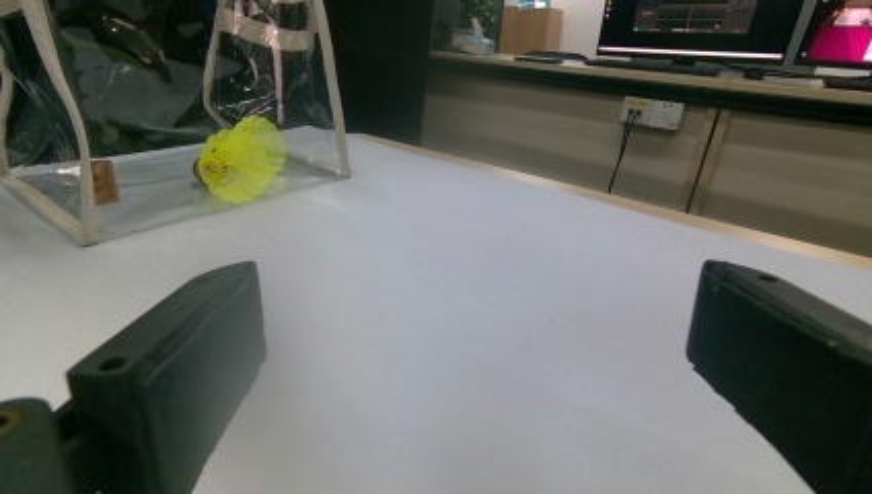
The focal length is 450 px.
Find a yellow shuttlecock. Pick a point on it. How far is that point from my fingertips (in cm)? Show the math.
Where the fingertips would meet: at (470, 272), depth ≈ 11.2 cm
Yellow shuttlecock: at (241, 157), depth ≈ 41.5 cm
Ahead = object depth − fingertip depth = 41.5 − 11.2 = 30.3 cm
Right of the fingertips ≈ -18.9 cm
Down from the fingertips ≈ -8.9 cm
Straight-line distance = √(ahead² + right² + down²) = √(30.3² + (-18.9)² + (-8.9)²) = 36.8 cm
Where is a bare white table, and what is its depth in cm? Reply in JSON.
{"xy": [494, 299], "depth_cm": 28.3}
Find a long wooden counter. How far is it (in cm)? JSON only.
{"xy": [659, 79], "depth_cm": 109.6}
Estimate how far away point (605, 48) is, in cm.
142.4
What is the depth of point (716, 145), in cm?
108.0
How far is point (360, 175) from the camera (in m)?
0.50
